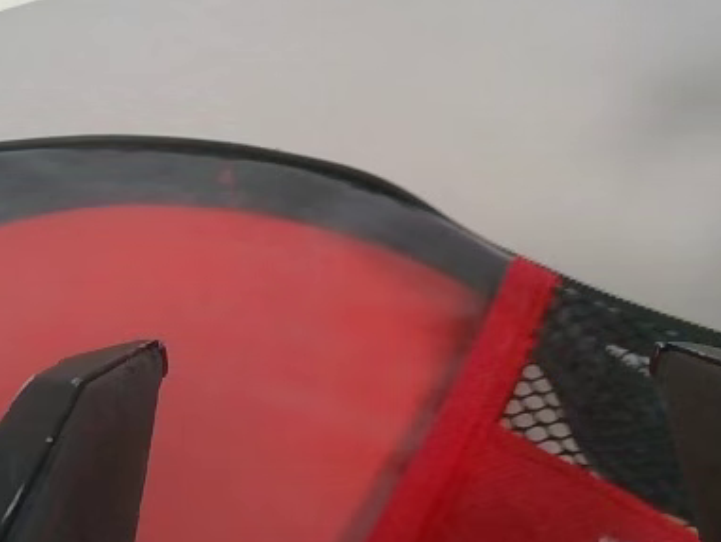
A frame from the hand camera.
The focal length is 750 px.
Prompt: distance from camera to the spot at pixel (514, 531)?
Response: Somewhere near 13.7 cm.

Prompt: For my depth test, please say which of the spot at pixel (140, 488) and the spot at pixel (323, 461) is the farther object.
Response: The spot at pixel (323, 461) is the farther one.

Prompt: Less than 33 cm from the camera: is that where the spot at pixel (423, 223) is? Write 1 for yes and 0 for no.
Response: 1

